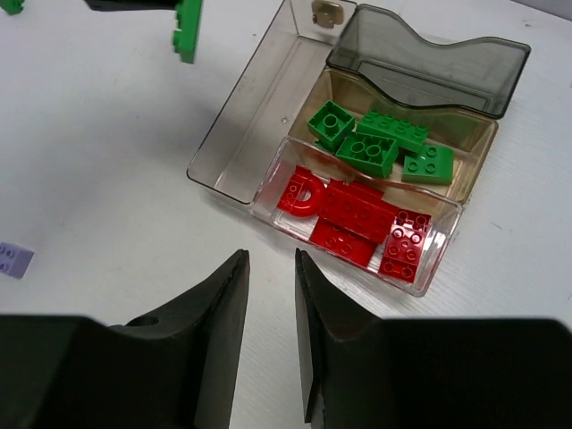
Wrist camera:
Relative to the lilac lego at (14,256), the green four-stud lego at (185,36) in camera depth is closer.
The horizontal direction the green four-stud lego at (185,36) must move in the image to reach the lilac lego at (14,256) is left.
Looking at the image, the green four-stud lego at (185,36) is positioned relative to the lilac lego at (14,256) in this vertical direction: up.
